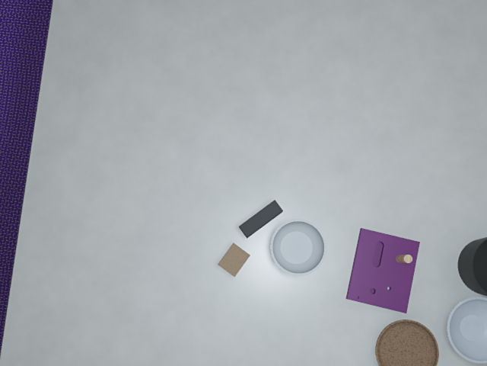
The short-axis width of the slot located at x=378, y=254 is 16 mm.
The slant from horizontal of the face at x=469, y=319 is 1 deg.
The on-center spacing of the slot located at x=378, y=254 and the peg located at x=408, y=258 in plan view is 42 mm.
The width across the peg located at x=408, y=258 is 15 mm.
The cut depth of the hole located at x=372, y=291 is 10 mm.
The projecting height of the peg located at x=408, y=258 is 54 mm.
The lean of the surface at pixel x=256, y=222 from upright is 90 deg.
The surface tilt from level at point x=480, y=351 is 39 deg.
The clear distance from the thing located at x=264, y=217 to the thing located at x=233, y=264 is 22 mm.
